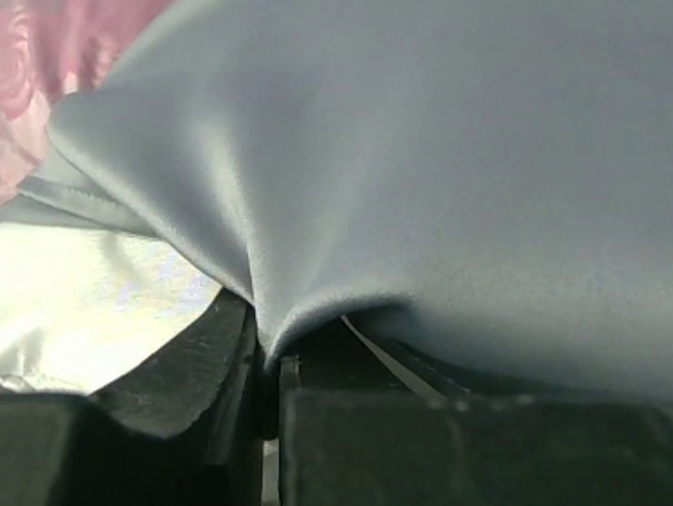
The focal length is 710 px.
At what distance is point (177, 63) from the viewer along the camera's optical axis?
0.497ft

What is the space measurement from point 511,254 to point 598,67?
4.7 centimetres

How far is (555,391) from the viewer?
0.110 meters

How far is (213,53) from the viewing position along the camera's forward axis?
0.149 meters

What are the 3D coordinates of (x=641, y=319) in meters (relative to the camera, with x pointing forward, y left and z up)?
(0.109, -0.045, -0.010)

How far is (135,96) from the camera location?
14.8 cm

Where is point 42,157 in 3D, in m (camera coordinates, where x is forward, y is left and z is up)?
(0.609, 0.260, 0.084)

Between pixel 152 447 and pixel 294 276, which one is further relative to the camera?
pixel 294 276

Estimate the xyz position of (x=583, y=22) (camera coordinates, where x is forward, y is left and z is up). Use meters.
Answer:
(0.137, -0.049, 0.045)

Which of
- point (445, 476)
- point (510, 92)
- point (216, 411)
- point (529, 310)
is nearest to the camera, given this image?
point (445, 476)

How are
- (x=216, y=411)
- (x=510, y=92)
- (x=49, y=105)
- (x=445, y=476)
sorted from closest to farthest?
(x=445, y=476)
(x=216, y=411)
(x=510, y=92)
(x=49, y=105)

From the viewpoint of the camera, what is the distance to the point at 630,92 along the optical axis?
0.129 meters

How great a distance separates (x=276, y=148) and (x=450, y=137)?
0.101 feet

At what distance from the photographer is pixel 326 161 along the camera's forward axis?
0.122 metres

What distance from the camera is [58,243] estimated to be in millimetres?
169

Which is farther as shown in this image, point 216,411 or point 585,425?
point 216,411

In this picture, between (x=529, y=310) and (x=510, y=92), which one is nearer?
(x=529, y=310)

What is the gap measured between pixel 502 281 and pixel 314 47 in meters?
0.065

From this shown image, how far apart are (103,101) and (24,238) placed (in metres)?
0.046

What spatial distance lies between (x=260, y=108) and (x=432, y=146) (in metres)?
0.034

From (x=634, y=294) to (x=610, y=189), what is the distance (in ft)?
0.061

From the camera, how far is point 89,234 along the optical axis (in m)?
0.165

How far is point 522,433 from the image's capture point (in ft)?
0.112
